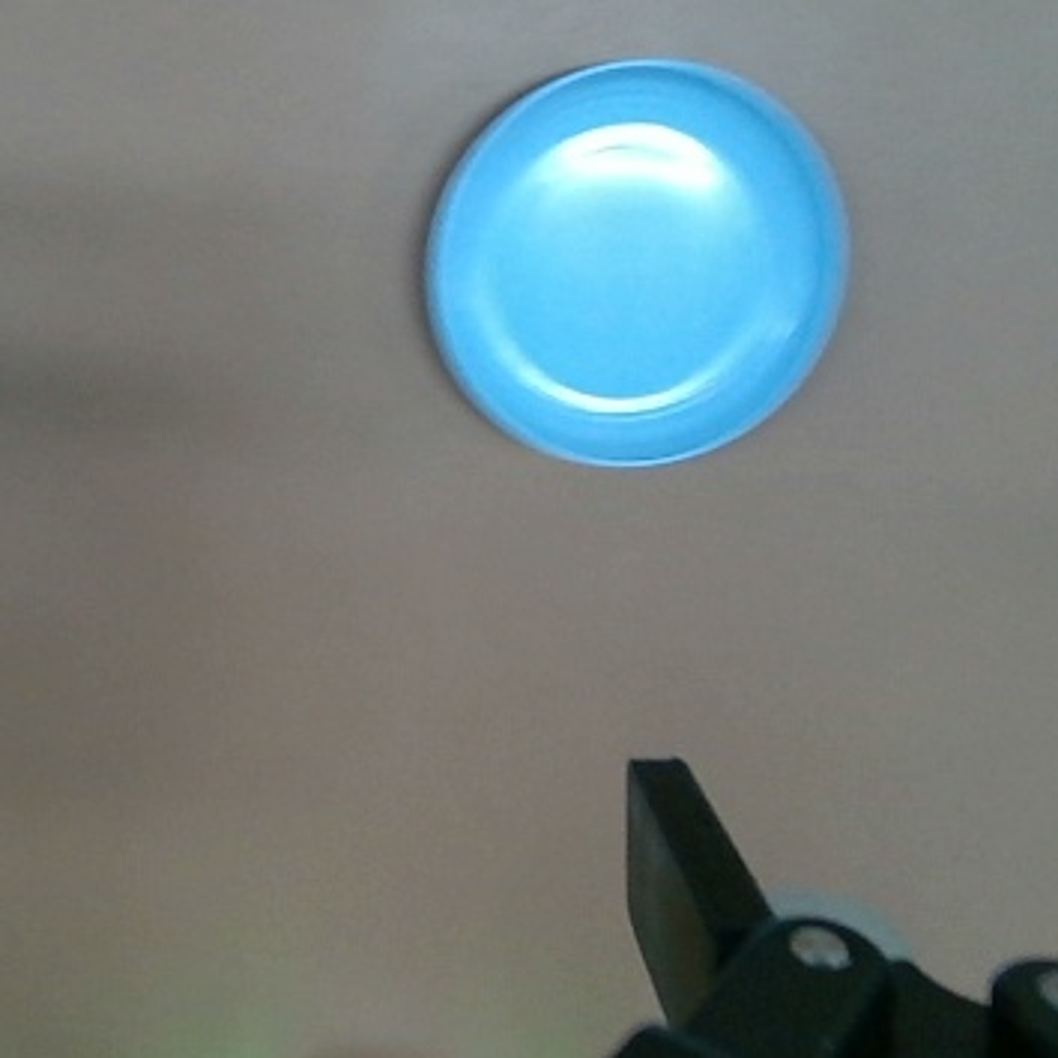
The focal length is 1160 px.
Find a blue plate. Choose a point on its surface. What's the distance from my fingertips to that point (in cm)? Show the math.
Where the fingertips would meet: at (289, 778), depth ≈ 16.4 cm
Blue plate: at (641, 246), depth ≈ 56.9 cm
Ahead = object depth − fingertip depth = 56.9 − 16.4 = 40.5 cm
Right of the fingertips ≈ 14.6 cm
Down from the fingertips ≈ -11.4 cm
Total distance = √(ahead² + right² + down²) = √(40.5² + 14.6² + (-11.4)²) = 44.5 cm
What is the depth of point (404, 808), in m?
0.64
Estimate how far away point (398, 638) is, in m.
0.62
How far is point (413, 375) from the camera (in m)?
0.59
